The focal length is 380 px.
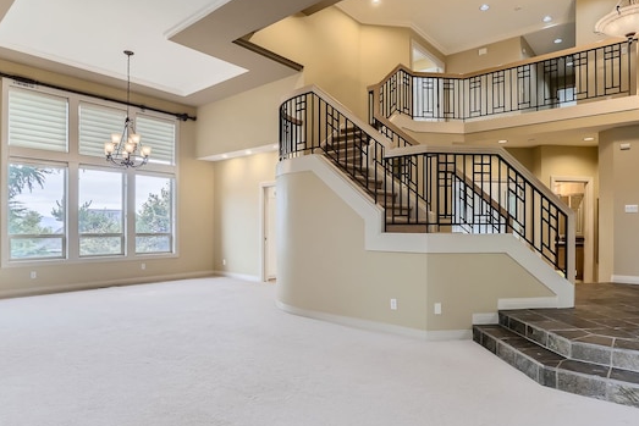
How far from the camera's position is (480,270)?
163 inches

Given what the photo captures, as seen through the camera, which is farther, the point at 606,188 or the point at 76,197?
the point at 76,197

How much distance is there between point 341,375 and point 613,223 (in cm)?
581

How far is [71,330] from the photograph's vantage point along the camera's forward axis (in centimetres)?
479

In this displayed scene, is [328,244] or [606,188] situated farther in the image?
[606,188]

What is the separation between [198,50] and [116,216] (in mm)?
4056

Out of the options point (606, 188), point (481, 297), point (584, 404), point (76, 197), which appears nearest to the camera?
point (584, 404)

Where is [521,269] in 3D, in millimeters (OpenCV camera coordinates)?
(2308, 644, 4174)

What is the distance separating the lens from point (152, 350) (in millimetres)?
3967

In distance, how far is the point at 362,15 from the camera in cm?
849

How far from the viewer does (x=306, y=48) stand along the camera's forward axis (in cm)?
733

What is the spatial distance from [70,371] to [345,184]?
338 centimetres

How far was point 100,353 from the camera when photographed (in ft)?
12.8

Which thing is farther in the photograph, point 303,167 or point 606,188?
point 606,188

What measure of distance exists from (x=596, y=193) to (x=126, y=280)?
10.6 meters

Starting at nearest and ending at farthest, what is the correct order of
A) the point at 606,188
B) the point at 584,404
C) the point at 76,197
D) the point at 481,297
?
the point at 584,404 < the point at 481,297 < the point at 606,188 < the point at 76,197

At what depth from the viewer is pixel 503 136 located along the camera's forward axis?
729cm

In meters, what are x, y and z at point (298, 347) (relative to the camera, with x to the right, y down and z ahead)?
(-0.21, 1.43, 4.01)

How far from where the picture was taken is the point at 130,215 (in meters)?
8.50

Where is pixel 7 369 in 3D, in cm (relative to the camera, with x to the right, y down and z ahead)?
(-275, 139, 349)

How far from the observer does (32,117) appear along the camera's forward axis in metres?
7.32

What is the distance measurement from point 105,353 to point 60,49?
218 inches

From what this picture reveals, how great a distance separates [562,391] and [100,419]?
11.0ft
